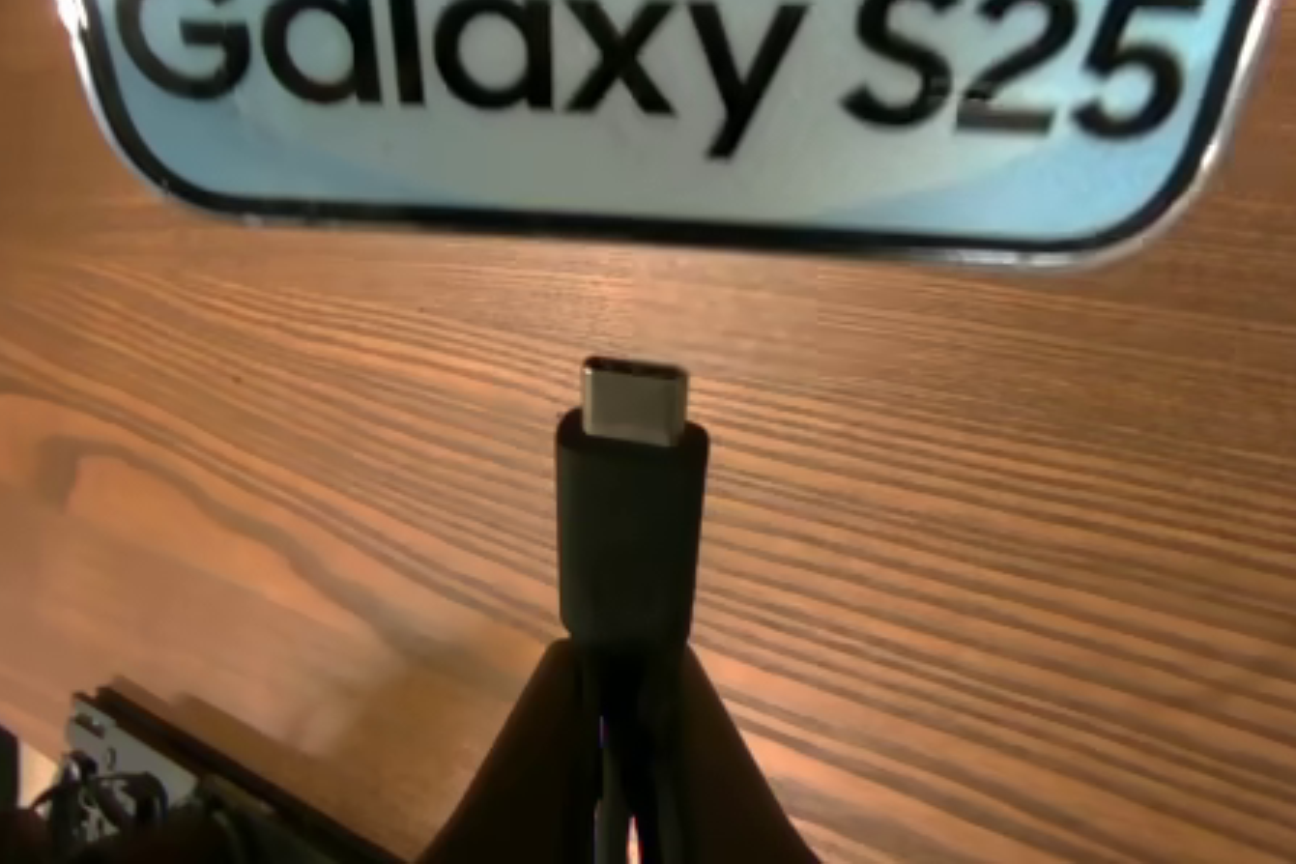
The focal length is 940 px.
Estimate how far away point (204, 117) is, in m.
0.060
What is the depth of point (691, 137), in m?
0.057
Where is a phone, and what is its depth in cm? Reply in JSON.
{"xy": [790, 36], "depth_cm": 5.3}
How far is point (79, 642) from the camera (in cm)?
53.2
